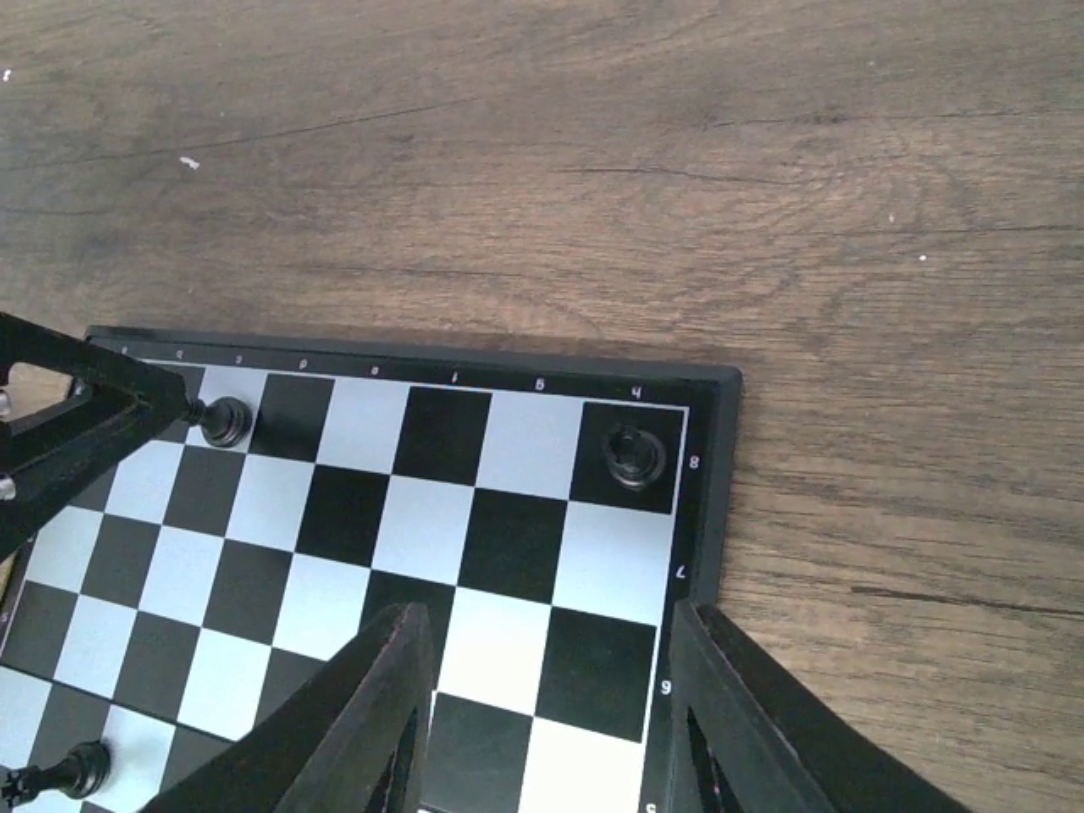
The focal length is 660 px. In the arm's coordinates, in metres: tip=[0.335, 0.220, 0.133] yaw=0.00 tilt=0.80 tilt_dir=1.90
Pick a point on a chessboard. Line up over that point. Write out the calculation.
Chessboard: at (437, 478)
Going straight down, the gripper lands at: (659, 632)
Gap right in the image ≈ -0.071 m
Gap up in the image ≈ 0.048 m
Image right, in the arm's axes = (cos(yaw), sin(yaw)) = (cos(0.00), sin(0.00)) = (1.000, 0.000)
Image up, in the arm's axes = (-sin(yaw), cos(yaw)) = (0.000, 1.000)
Move = gap right * image right + gap up * image up = -0.071 * (1.000, 0.000) + 0.048 * (0.000, 1.000) = (-0.071, 0.048) m
Goal = tip + move = (0.335, 0.220) + (-0.071, 0.048) = (0.264, 0.268) m
Length of the move = sqrt((-0.071)^2 + 0.048^2) = 0.086 m
Lined up before moving (within 0.02 m)? 0.086 >= 0.02, so no
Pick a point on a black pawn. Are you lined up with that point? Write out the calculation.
Black pawn: at (634, 453)
Going straight down, the gripper lands at: (659, 632)
Gap right in the image ≈ -0.001 m
Gap up in the image ≈ 0.046 m
Image right, in the arm's axes = (cos(yaw), sin(yaw)) = (cos(0.00), sin(0.00)) = (1.000, 0.000)
Image up, in the arm's axes = (-sin(yaw), cos(yaw)) = (0.000, 1.000)
Move = gap right * image right + gap up * image up = -0.001 * (1.000, 0.000) + 0.046 * (0.000, 1.000) = (-0.001, 0.046) m
Goal = tip + move = (0.335, 0.220) + (-0.001, 0.046) = (0.334, 0.266) m
Length of the move = sqrt((-0.001)^2 + 0.046^2) = 0.046 m
Lined up (within 0.02 m)? 0.046 >= 0.02, so no
